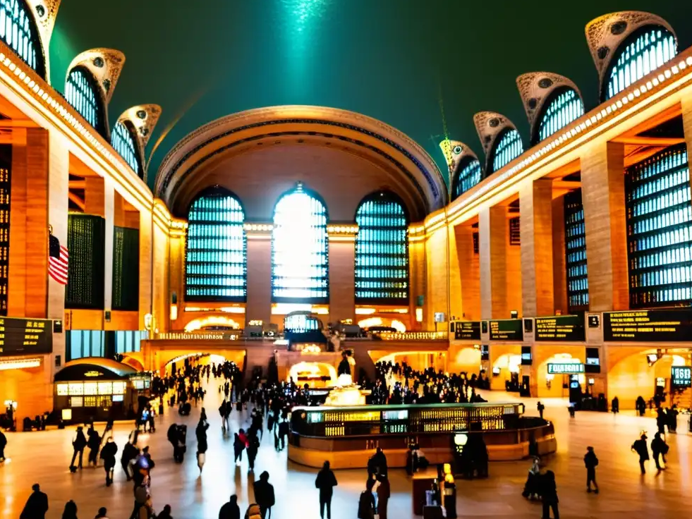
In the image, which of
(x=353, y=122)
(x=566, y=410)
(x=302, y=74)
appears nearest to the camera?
(x=566, y=410)

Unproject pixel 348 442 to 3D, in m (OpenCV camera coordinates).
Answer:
(0.07, 4.22, 15.28)

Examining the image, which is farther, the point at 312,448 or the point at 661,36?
the point at 661,36

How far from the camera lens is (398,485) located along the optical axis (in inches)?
528

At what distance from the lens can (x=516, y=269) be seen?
1610 inches

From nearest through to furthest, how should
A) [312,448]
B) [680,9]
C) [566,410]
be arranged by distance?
[312,448] < [680,9] < [566,410]

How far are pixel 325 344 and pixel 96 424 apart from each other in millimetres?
17552

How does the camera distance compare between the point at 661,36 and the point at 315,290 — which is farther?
the point at 315,290

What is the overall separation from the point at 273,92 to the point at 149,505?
3477 centimetres

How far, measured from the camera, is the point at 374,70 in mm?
36412

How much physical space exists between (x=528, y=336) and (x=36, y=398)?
22.0m

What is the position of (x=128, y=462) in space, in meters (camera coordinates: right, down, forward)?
(-4.57, 4.27, 13.90)

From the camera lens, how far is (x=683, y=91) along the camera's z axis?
71.6 feet

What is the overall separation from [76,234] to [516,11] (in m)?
20.6

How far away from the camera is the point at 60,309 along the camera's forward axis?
24188 millimetres

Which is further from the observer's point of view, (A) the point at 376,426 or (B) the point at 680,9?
(B) the point at 680,9

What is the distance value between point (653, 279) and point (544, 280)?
553 centimetres

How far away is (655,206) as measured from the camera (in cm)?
3260

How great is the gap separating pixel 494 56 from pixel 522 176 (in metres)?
6.25

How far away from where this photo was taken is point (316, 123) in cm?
4817

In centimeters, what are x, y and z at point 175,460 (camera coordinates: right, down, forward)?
(-408, 484, 1593)

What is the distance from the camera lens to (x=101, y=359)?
24635mm

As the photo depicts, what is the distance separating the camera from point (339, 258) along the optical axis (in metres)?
53.9
